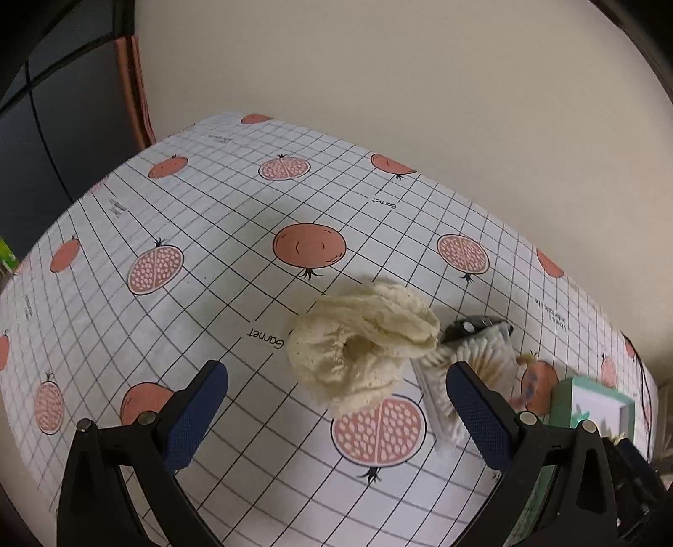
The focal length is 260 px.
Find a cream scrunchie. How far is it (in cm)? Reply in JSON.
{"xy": [361, 349], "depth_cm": 16.5}
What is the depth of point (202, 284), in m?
0.218
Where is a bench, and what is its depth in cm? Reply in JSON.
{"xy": [210, 219], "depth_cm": 26.3}
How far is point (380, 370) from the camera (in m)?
0.158
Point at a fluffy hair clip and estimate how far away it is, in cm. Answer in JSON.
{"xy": [382, 319], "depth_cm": 16.8}
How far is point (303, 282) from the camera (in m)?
0.232
